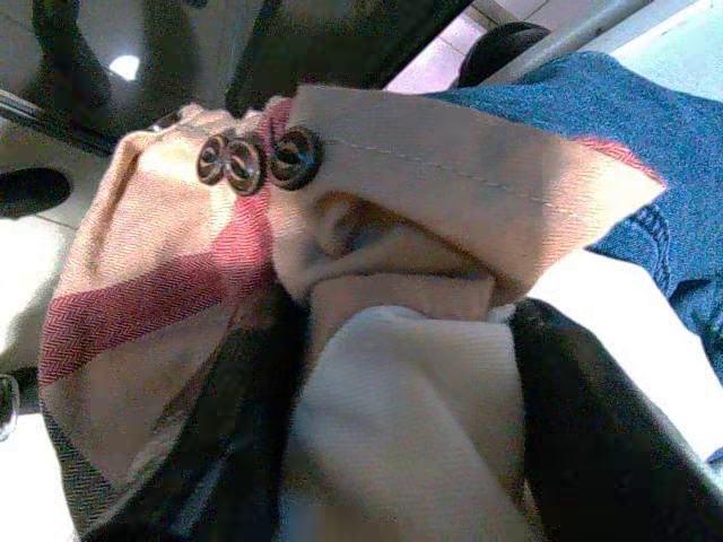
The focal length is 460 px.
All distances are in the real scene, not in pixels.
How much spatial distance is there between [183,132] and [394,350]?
6.3 centimetres

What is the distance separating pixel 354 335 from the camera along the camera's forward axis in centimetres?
7.2

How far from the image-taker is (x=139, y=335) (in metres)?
0.10

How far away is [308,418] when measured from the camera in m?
0.07

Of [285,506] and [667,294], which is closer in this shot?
[285,506]

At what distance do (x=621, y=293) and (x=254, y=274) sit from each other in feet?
0.30

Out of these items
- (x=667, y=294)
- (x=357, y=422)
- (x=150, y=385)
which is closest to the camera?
(x=357, y=422)

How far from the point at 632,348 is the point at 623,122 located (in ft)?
0.20

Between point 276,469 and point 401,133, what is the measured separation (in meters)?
0.05

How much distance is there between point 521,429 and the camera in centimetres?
7.2

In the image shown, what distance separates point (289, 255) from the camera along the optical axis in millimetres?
82

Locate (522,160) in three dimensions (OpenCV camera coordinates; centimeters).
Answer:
(2.4, -1.6, 6.9)

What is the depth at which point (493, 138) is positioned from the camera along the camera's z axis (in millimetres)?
69

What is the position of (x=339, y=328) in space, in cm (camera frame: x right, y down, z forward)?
(-0.4, 1.1, 7.8)

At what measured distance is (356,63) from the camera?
48.7 cm

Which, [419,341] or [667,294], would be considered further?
[667,294]

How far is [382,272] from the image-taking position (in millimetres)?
79

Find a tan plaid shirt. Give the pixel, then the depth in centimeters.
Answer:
[373, 272], 7.9 centimeters
